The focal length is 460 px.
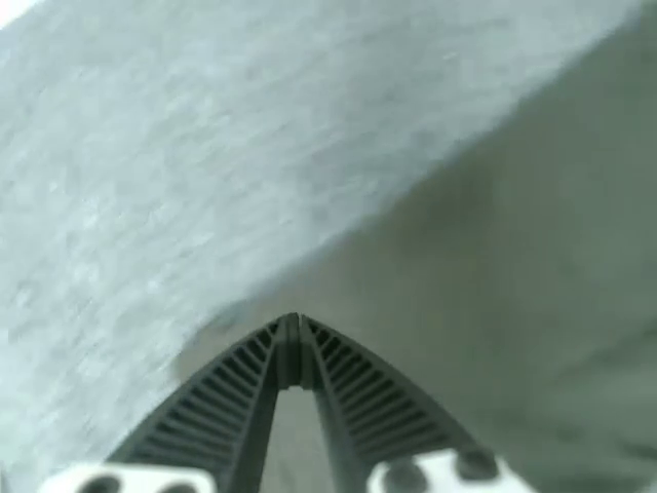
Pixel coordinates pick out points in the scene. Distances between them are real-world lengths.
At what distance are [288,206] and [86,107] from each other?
0.116m

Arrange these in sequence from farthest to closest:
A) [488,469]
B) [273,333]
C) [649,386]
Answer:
[649,386] → [273,333] → [488,469]

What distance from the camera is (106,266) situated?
0.232m

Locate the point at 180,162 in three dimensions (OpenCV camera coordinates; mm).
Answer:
(-72, -42, 228)

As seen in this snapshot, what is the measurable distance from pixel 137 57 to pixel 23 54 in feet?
0.213

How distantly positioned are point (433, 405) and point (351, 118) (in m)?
0.154

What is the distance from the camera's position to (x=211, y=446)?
8.4cm

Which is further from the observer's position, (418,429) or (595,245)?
(595,245)

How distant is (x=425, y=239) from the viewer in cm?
21.0

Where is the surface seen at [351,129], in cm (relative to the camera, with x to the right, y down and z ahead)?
(1.1, -5.5, 21.6)

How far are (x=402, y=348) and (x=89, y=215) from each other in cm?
16.8

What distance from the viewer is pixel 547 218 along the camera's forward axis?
203 mm

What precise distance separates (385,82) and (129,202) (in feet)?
0.449

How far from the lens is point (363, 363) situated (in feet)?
0.356

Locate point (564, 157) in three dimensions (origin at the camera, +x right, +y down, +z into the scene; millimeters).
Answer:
(103, -40, 203)

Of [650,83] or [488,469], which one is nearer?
[488,469]

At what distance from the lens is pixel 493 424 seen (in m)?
0.204

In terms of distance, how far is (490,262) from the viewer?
206 mm

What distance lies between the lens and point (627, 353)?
7.77 inches

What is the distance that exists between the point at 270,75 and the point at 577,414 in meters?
0.205

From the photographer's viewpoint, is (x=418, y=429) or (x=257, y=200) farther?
(x=257, y=200)

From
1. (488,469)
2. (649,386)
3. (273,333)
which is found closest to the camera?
(488,469)

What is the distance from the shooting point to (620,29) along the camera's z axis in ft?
0.656
